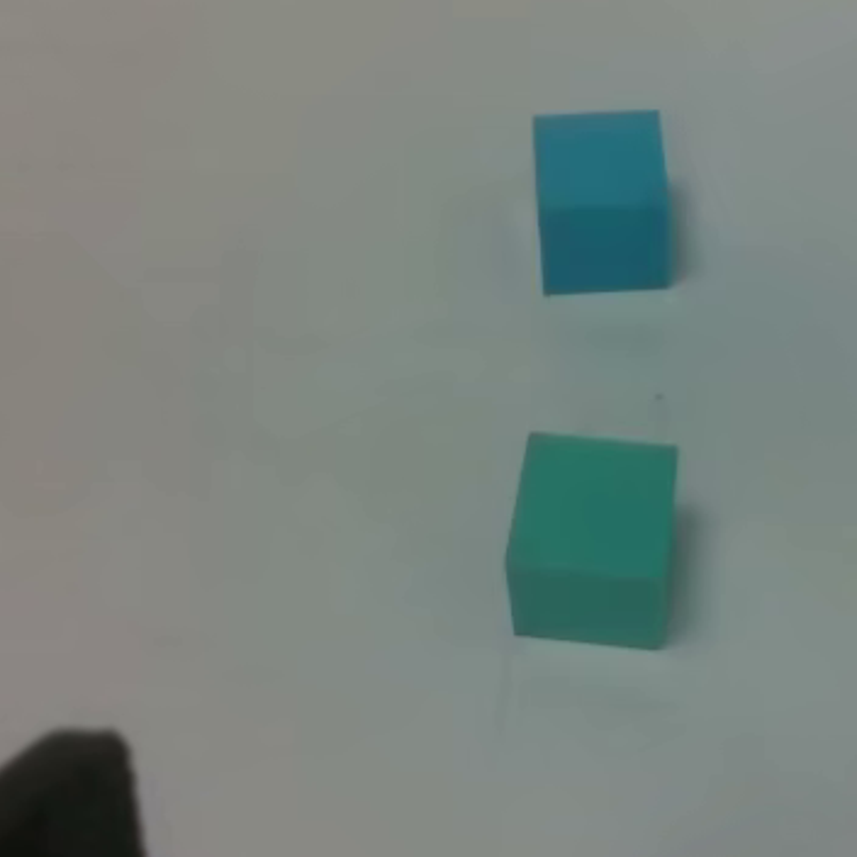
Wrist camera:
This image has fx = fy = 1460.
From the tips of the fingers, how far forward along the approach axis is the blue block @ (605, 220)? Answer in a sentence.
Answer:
Along the tool axis, the blue block @ (605, 220) sits beyond the tool tip by 32.8 cm.
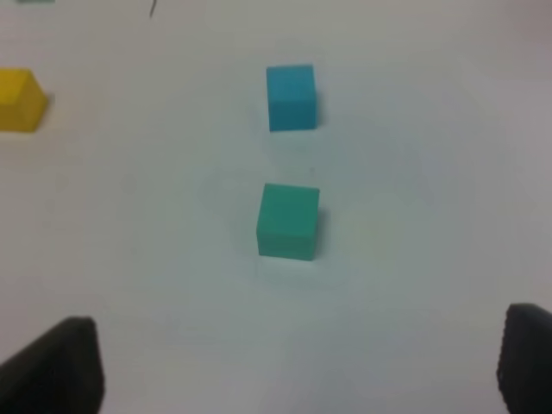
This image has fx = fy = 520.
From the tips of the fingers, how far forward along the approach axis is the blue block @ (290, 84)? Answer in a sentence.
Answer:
Along the tool axis, the blue block @ (290, 84) sits beyond the tool tip by 33.2 cm.
